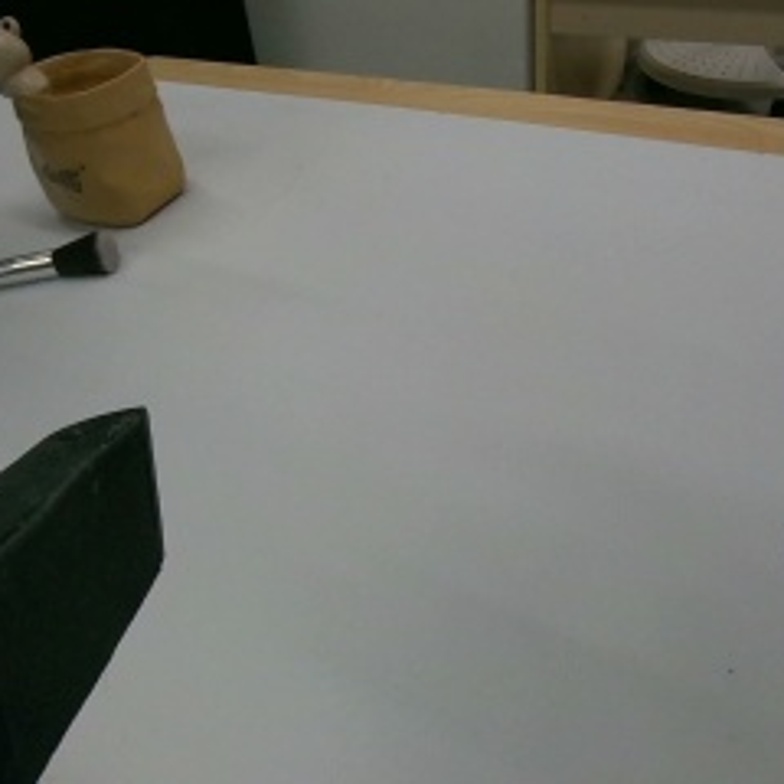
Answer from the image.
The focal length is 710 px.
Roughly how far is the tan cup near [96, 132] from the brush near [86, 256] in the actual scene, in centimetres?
7 centimetres
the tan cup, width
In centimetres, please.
8 centimetres
